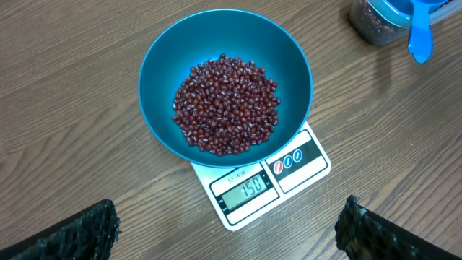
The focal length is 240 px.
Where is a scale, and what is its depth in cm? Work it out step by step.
Location: (247, 188)
Endpoints: (210, 199), (318, 141)
Size in pixels = sqrt((318 - 210)**2 + (199 - 141)**2) = 123 px
Real size ~ 15.2 cm
Distance from the camera = focal length * real size / size in pixels = 240 * 15.2 / 123 = 29.7 cm
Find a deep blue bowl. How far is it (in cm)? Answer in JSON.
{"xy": [234, 32], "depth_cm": 27.2}
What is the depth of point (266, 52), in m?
0.276
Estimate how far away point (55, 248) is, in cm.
6.4
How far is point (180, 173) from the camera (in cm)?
30.0
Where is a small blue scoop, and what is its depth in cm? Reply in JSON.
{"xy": [419, 46], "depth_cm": 26.7}
